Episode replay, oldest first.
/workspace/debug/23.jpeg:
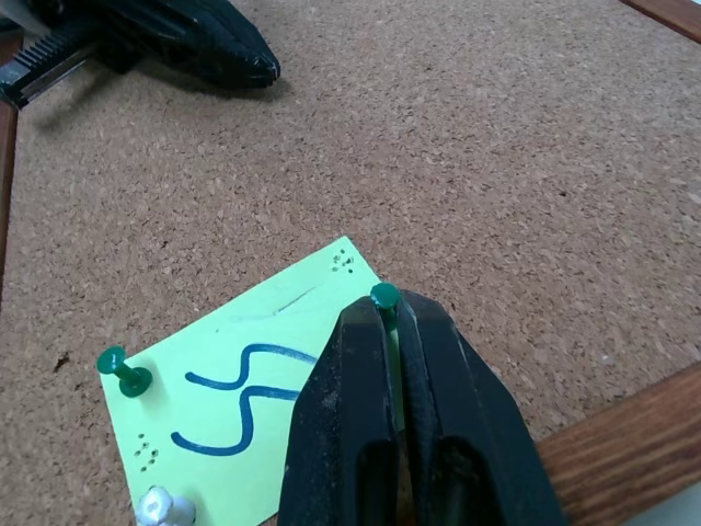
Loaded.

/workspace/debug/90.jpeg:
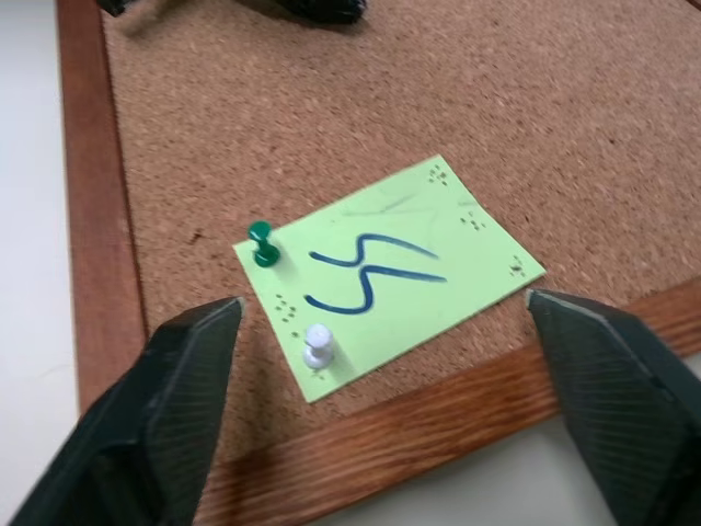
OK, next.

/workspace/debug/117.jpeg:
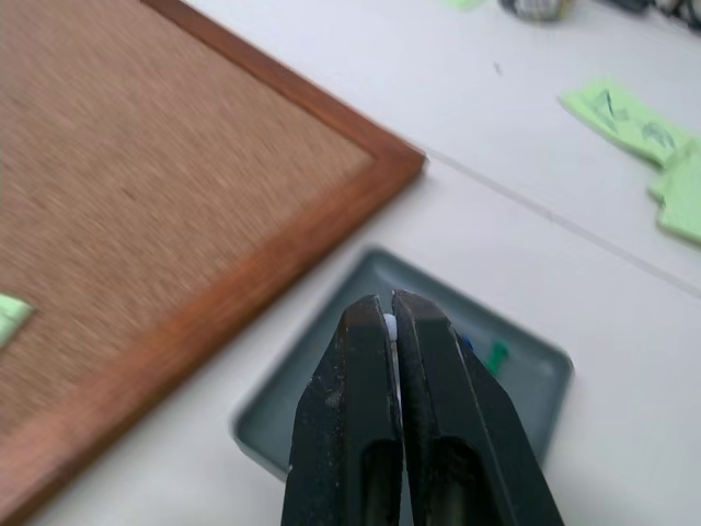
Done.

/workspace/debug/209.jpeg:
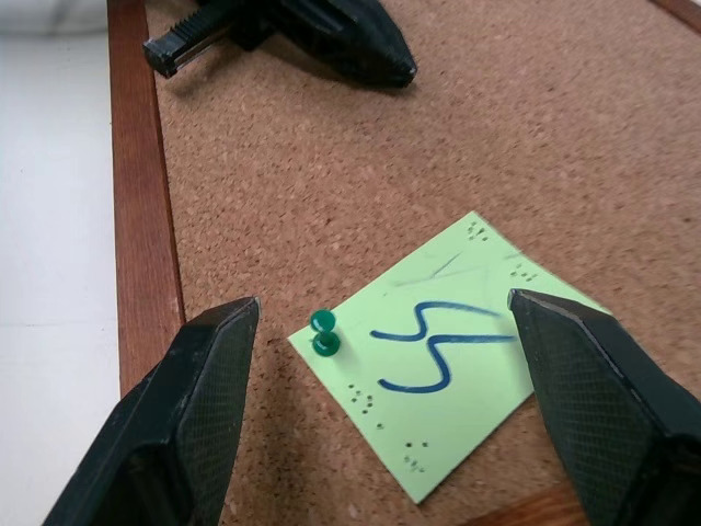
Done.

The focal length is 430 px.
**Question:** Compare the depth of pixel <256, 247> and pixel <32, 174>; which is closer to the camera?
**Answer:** pixel <256, 247>

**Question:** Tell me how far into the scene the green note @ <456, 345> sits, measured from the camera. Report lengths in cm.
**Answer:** roughly 12.0 cm

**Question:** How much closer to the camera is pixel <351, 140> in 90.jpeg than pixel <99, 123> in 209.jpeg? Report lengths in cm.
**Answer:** 2.5 cm

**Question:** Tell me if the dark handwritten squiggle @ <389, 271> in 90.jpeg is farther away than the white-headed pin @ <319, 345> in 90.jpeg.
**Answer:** yes

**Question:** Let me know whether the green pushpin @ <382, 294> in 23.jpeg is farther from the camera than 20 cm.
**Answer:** no

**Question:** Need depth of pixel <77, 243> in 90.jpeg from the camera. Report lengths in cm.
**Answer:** roughly 12.8 cm

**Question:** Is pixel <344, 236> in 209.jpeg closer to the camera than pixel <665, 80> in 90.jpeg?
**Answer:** yes

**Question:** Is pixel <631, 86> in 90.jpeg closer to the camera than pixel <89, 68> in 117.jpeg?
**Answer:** yes

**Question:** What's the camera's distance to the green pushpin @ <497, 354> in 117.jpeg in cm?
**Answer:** roughly 16.8 cm

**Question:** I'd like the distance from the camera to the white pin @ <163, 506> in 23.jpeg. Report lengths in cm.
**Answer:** roughly 8.0 cm

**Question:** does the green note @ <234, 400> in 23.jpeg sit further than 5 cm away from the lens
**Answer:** yes

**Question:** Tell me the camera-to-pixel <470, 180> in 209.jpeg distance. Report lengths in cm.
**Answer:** roughly 15.4 cm

